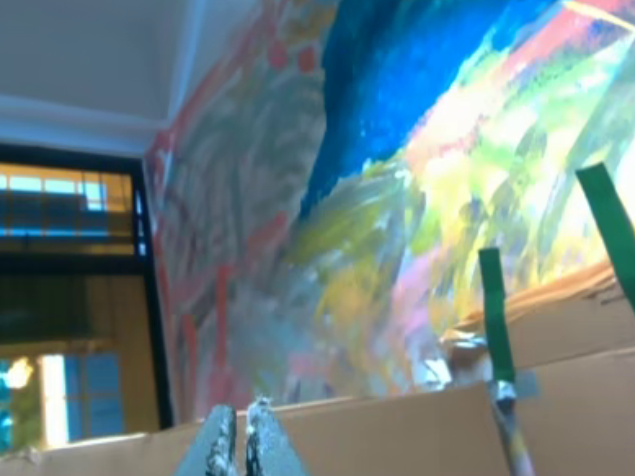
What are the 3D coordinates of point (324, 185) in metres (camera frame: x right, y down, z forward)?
(0.015, -0.162, 1.650)

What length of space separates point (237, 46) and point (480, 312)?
1.50 metres

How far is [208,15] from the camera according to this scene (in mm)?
2332

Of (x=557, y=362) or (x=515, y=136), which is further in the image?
(x=515, y=136)

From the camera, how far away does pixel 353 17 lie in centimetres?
157.3

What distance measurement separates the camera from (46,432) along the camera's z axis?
225.9cm

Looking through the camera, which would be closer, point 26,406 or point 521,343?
point 521,343

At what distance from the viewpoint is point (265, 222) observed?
6.261 feet

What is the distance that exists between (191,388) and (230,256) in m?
0.69

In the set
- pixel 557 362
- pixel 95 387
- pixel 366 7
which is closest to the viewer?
pixel 557 362

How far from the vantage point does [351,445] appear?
0.84 meters

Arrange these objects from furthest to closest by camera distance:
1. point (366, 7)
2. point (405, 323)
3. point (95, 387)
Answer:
1. point (95, 387)
2. point (366, 7)
3. point (405, 323)

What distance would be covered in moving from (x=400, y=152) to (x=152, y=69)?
1.78 meters

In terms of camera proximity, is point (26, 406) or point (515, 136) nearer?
point (515, 136)

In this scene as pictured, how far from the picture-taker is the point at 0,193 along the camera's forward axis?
250.8 centimetres

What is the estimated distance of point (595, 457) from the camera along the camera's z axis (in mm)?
965

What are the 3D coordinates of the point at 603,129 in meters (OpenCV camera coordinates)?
(0.503, -0.193, 1.011)

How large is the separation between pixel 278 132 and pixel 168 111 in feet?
3.40

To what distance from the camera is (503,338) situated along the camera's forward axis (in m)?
1.13

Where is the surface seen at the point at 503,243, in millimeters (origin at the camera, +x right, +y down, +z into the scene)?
(382, 12, 1159)

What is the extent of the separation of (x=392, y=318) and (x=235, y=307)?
0.84 metres

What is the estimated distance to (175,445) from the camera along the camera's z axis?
0.69 metres

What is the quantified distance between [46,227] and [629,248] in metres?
2.52
